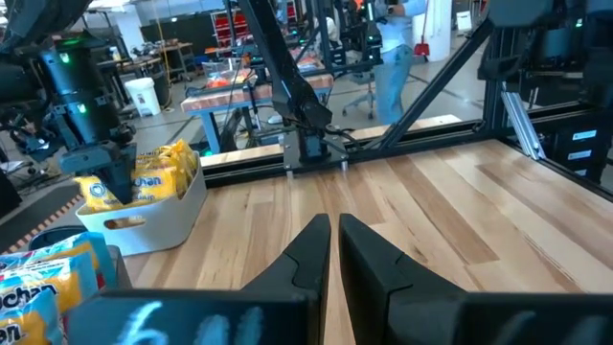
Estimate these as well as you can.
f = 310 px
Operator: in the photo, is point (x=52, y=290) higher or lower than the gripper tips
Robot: lower
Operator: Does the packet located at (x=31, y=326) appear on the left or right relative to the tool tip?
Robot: left
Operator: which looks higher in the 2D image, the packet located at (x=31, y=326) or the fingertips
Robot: the fingertips
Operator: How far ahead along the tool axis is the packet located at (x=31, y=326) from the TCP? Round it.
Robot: 8 centimetres
